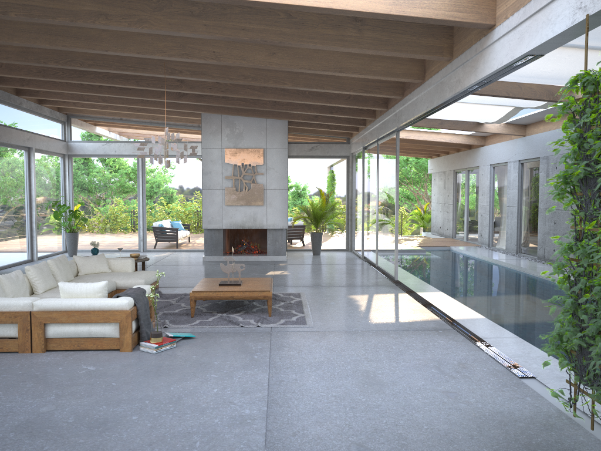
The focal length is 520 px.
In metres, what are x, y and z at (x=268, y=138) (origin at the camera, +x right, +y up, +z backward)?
(-0.76, 2.07, -12.35)

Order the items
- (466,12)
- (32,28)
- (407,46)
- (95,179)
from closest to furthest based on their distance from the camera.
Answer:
1. (466,12)
2. (407,46)
3. (32,28)
4. (95,179)

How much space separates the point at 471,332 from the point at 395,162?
14.2ft

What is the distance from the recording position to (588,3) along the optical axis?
340 cm

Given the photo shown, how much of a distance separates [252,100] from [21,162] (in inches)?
224

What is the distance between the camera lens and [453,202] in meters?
18.7

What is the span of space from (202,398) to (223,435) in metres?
0.67

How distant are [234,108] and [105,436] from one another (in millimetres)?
9205

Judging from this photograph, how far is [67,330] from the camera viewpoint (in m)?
5.18

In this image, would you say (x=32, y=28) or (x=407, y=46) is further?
(x=32, y=28)

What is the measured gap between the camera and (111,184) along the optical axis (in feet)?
47.1

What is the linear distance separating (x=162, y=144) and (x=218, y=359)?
3156mm

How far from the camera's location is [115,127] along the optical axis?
14.3 metres

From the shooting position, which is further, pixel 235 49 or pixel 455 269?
pixel 455 269

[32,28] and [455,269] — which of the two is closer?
[32,28]

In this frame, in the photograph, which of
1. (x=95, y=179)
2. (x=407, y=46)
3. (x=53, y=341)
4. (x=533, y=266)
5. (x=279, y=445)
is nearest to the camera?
(x=279, y=445)

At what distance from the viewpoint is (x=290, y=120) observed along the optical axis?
11782mm

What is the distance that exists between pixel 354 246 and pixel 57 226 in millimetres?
7962

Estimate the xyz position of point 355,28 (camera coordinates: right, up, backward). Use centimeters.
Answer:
(63, 223, -590)

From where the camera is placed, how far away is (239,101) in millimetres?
10509

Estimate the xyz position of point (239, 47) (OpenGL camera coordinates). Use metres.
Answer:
(-0.82, 2.39, -7.00)

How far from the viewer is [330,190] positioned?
14645mm

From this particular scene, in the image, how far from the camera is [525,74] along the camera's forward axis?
7906mm
